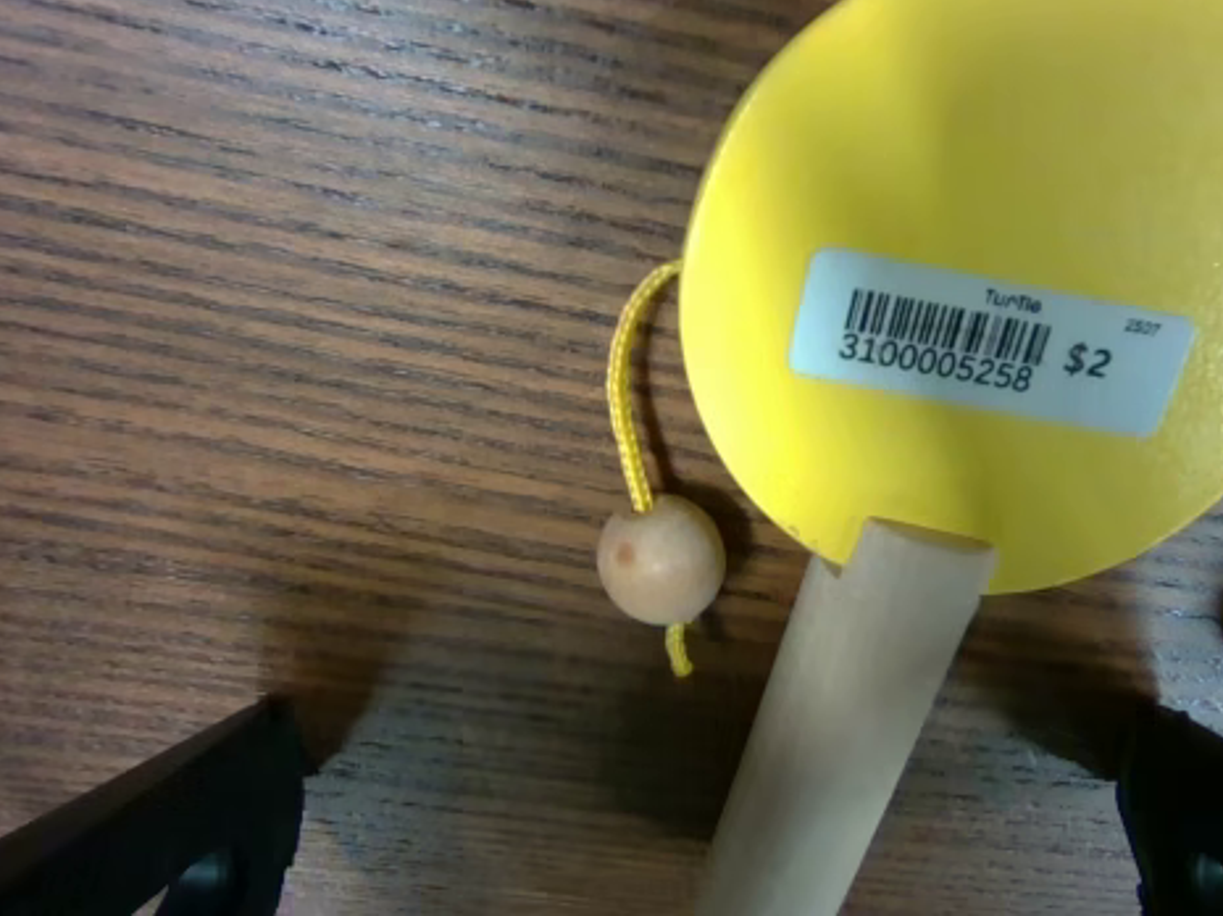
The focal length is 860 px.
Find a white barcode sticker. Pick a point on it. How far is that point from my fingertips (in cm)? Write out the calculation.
Where the fingertips would meet: at (709, 747), depth ~ 9.5 cm
White barcode sticker: at (929, 332), depth ~ 6.4 cm
Ahead = object depth - fingertip depth = 6.4 - 9.5 = -3.1 cm
Right of the fingertips ~ 1.7 cm
Down from the fingertips ~ -4.2 cm
Distance = sqrt(ahead**2 + right**2 + down**2) = sqrt((-3.1)**2 + 1.7**2 + (-4.2)**2) = 5.5 cm
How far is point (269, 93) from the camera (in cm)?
6.7
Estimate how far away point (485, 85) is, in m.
0.067
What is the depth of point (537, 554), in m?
0.086
